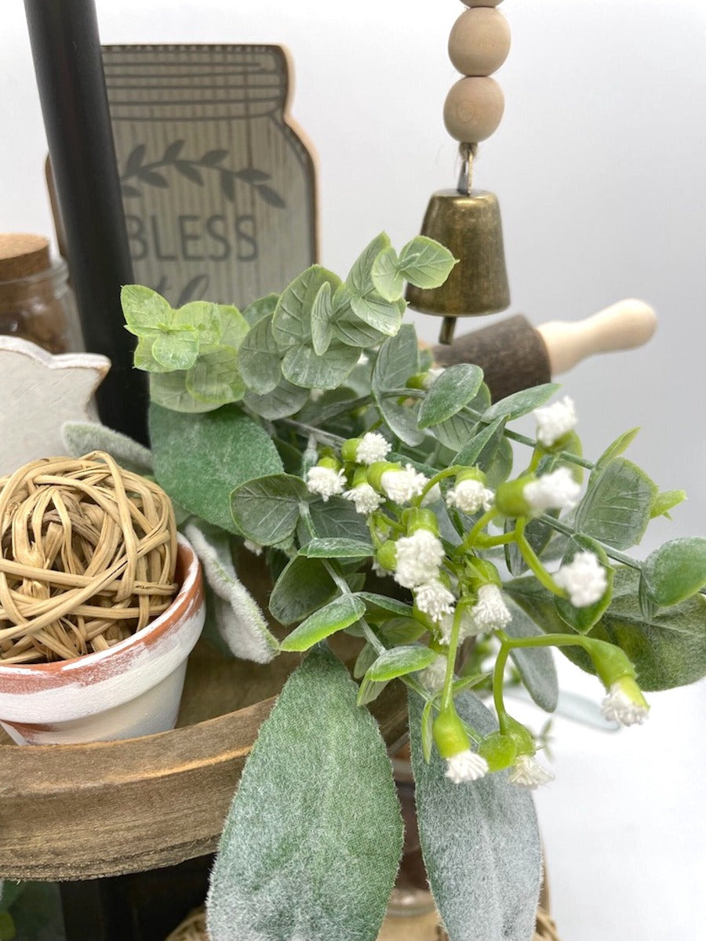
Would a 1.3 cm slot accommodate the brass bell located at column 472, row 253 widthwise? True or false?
false
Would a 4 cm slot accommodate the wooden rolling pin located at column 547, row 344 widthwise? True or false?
true
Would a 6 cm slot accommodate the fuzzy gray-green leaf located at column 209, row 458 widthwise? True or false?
true
